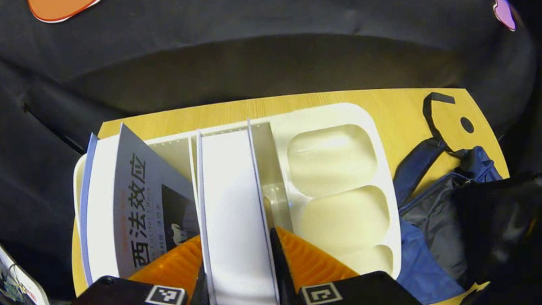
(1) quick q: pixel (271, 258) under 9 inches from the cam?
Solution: Yes.
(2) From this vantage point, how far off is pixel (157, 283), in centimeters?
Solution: Somewhere near 7.1 centimeters.
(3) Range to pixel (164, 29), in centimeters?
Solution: 26.4 centimeters, roughly.
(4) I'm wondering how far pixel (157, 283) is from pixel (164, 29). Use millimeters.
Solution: Roughly 380 millimeters in a straight line.
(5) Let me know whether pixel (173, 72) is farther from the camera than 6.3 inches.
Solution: Yes.
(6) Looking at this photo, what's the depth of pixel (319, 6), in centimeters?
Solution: 25.6 centimeters or so.
